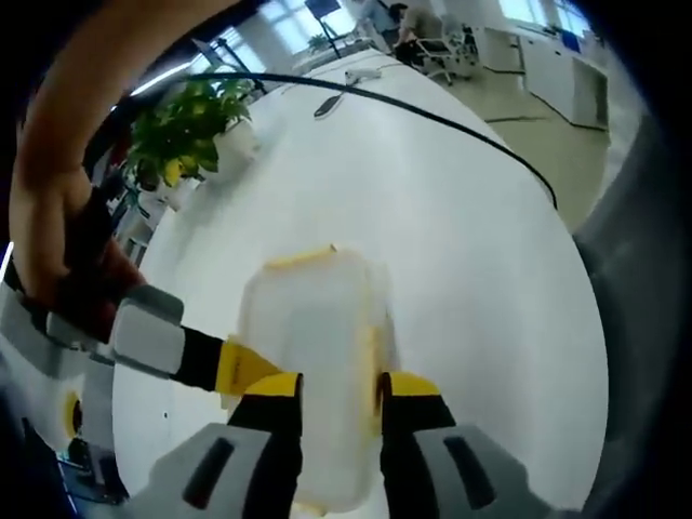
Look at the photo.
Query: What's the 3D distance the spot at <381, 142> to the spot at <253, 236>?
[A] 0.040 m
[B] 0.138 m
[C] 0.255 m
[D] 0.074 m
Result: [C]
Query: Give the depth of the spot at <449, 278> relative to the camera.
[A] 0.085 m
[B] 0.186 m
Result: [B]
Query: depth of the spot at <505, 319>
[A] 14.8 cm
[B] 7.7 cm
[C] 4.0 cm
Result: [A]
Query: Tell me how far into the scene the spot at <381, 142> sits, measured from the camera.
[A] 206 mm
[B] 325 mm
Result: [B]
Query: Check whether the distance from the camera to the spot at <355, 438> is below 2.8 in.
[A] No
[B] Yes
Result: [A]
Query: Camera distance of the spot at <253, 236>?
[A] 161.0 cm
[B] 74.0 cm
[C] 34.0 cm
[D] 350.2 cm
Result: [C]
